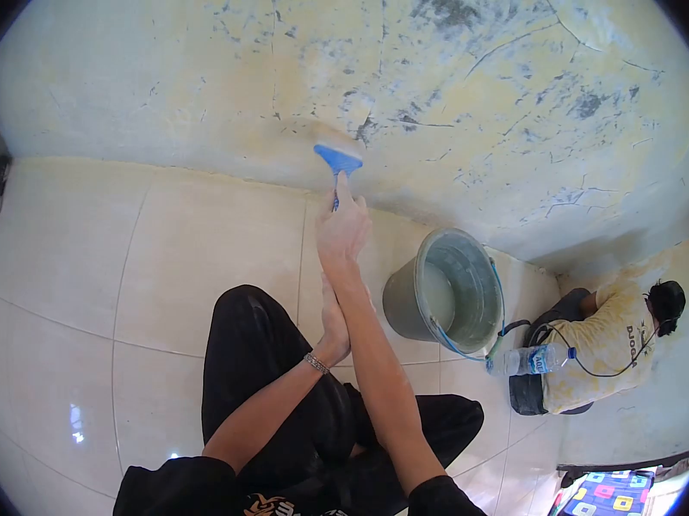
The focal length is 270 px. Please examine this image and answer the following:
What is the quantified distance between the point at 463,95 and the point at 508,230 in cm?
57.9

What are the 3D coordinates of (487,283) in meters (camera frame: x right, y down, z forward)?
(0.359, 0.063, 0.595)

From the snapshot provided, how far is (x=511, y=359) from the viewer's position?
69.1 cm

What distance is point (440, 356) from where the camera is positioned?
68.2cm

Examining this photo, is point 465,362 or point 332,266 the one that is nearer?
point 332,266

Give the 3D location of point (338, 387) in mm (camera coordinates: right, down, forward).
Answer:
(-10, 236, 440)

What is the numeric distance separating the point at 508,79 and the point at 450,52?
0.113 meters

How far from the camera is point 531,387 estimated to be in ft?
2.214

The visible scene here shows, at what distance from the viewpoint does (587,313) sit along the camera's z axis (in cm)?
70.1

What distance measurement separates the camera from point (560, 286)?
1151mm

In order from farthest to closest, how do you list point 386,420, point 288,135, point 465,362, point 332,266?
point 465,362 > point 288,135 > point 332,266 > point 386,420

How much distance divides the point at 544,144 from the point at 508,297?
2.353 feet

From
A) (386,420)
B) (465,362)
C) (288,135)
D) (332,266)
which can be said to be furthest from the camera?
(465,362)

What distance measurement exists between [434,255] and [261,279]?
0.415m

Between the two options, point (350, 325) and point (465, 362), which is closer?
point (350, 325)

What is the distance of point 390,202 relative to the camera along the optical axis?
680 mm

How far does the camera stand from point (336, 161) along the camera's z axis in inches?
15.97

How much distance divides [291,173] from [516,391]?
1.009 meters

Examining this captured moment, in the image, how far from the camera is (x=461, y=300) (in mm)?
651

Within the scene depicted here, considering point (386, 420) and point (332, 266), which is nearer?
point (386, 420)

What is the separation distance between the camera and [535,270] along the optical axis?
1.073 meters

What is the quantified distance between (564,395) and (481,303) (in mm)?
539

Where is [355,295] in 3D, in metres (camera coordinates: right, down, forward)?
(0.014, 0.048, 0.339)
